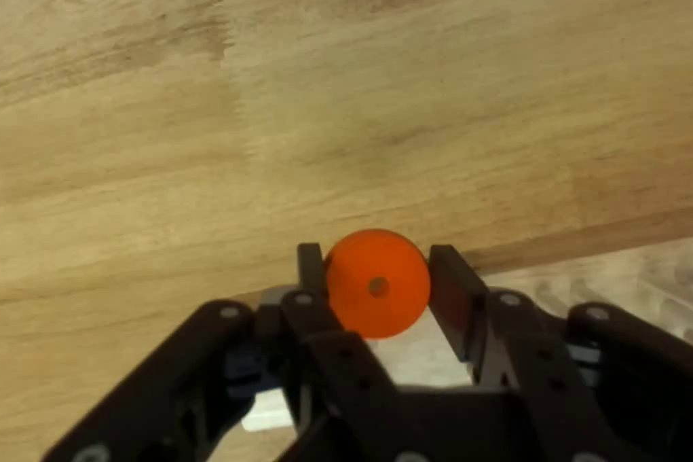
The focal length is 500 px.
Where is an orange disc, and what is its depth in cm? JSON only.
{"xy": [378, 279], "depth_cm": 16.5}
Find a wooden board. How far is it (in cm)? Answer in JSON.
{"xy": [182, 121], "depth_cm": 22.4}
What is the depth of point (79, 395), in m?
0.252
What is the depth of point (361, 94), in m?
0.214
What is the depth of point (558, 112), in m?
0.207
